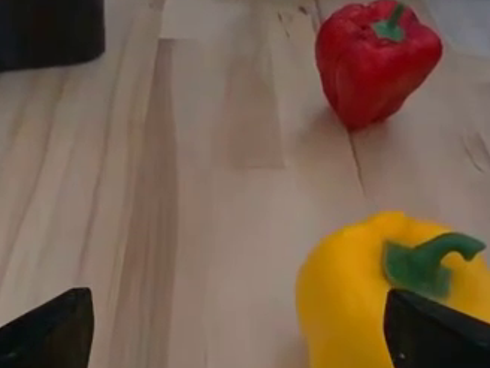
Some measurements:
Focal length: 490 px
Would tapping the red pepper at (377,47) from the left move it closer to the middle of the image?
=> No
Reading the image line by line, starting at the top like a page of text, which of the yellow pepper at (387,253) or the red pepper at (377,47) comes earlier?
=> The red pepper
Panning which way, right or left, would carry the red pepper at (377,47) out of view before it ever reaches the centre?
=> Left
Would the yellow pepper at (387,253) need a longer hook than the red pepper at (377,47) to pull it in to the camera?
=> No
Suppose the yellow pepper at (387,253) gets bumped rightward in the photo. Does that move it toward the centre?
=> No
